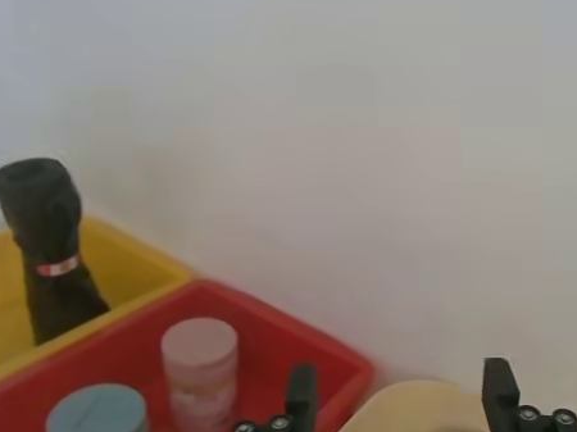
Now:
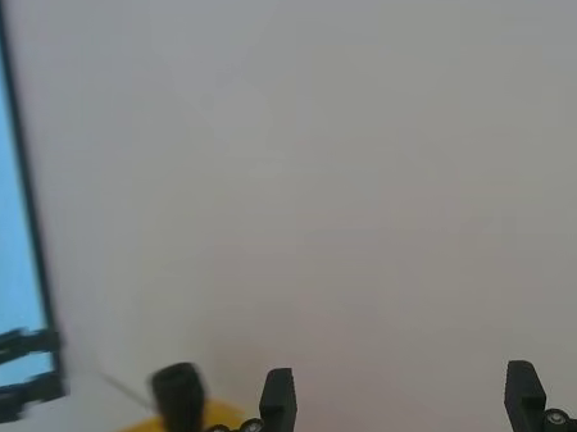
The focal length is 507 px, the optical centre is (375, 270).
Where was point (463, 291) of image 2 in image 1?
[464, 87]
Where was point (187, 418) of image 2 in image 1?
[57, 233]
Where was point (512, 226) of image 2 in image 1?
out of view
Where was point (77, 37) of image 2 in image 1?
out of view
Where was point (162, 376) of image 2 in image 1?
[11, 173]
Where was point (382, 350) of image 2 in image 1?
[333, 162]
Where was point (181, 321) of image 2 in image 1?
[36, 107]
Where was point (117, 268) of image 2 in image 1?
out of view
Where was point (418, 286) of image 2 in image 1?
[399, 75]
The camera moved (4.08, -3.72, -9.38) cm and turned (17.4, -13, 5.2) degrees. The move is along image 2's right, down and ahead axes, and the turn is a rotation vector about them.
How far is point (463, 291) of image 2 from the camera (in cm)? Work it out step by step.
In image 1: (464, 87)
Lens distortion: small
Without the rotation = (464, 87) rotated by (-17.4, 13, -5.2) degrees = (570, 230)
Shift in x = 570 - 463 = 107 px
Pixels from centre = 570 - 375 = 195 px
Depth = (focal length * move right - pixels from centre * move ahead) / shift = (507 * 4.08 - 195 * (-9.38)) / 107 = (2068.56 - (-1829.1)) / 107 = 3897.66 / 107 = 36.4 cm
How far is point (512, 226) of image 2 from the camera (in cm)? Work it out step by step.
In image 1: out of view, so can't triangulate
Depth by eye: about 32.7 cm
